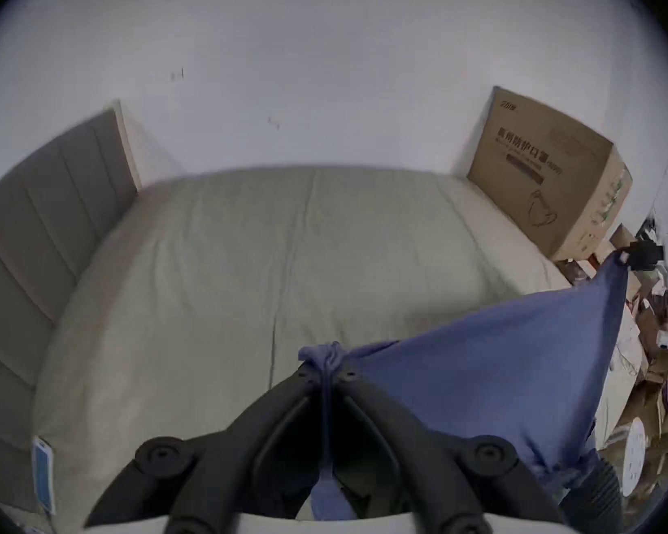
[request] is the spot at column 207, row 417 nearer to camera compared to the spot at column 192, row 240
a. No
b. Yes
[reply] b.
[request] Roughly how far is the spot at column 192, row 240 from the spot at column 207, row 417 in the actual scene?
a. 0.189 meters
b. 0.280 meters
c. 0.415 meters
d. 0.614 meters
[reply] c.
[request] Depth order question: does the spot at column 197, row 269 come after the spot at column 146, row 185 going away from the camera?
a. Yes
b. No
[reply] b.
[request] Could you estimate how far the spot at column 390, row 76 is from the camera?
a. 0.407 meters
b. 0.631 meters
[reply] b.
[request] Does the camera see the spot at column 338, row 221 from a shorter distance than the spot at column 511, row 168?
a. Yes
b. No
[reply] a.
